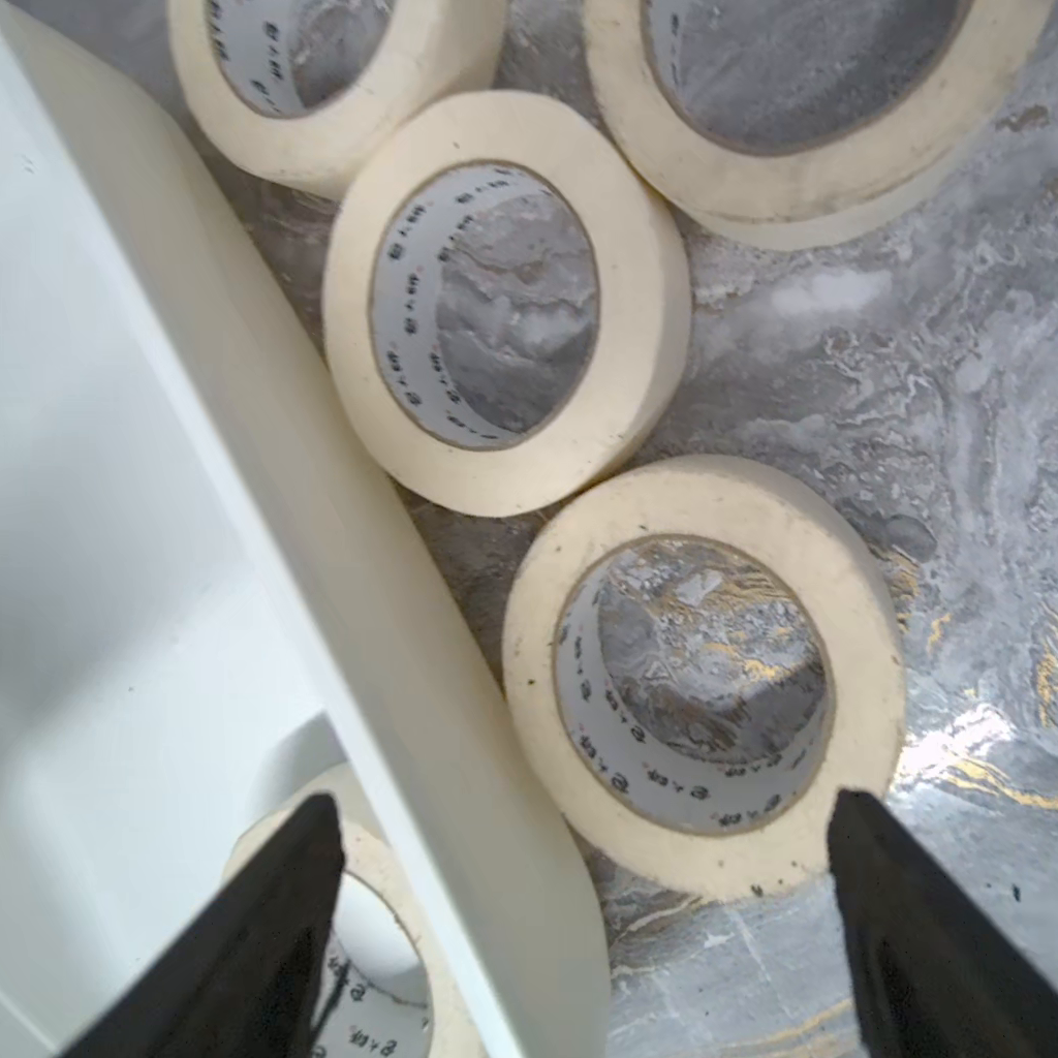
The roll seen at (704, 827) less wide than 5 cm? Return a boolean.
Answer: false
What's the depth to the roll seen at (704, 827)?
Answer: 19.9 cm
